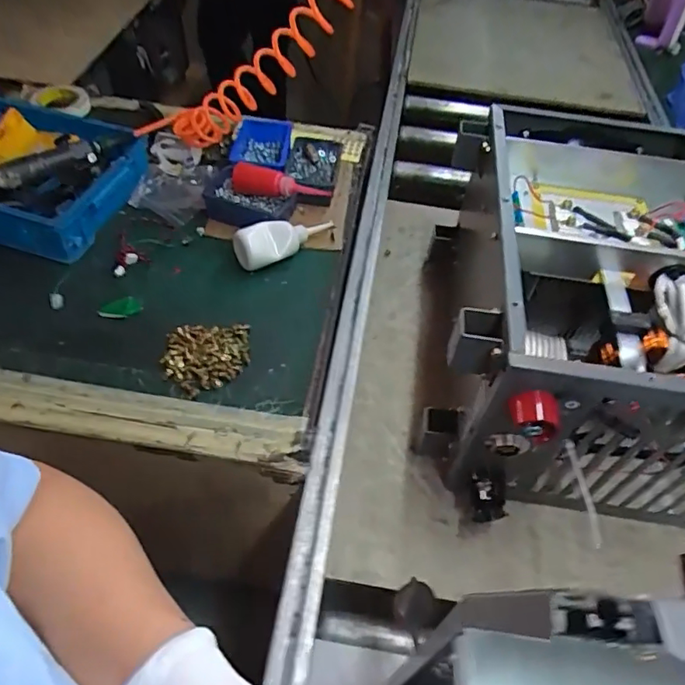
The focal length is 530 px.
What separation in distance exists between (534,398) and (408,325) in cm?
34.7

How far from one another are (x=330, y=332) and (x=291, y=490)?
242 millimetres

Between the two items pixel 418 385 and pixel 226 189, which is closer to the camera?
pixel 418 385

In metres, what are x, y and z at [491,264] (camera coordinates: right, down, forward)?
(0.215, -0.113, 0.772)

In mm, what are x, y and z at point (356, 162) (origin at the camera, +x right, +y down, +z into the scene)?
(28, -372, 1106)

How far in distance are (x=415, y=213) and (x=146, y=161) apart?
0.51 meters

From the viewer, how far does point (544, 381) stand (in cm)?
47.6

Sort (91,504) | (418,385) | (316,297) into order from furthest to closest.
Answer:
(316,297), (418,385), (91,504)

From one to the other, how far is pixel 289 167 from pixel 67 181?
395 millimetres

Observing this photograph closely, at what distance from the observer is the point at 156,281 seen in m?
0.84

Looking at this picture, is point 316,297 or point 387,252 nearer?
point 316,297

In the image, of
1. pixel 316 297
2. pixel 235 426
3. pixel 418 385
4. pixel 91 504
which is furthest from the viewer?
pixel 316 297

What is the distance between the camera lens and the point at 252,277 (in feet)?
2.84

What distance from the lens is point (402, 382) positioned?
753mm

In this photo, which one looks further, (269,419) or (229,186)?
(229,186)

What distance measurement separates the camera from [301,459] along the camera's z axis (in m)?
0.66

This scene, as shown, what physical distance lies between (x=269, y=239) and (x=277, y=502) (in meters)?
0.41

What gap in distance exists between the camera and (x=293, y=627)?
56.6cm

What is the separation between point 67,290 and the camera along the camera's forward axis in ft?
2.72

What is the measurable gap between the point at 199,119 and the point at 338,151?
0.876ft

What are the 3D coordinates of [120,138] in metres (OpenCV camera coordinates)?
(-0.407, -0.374, 0.982)

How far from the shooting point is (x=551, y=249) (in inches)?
23.79

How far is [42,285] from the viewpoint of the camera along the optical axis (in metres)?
0.85
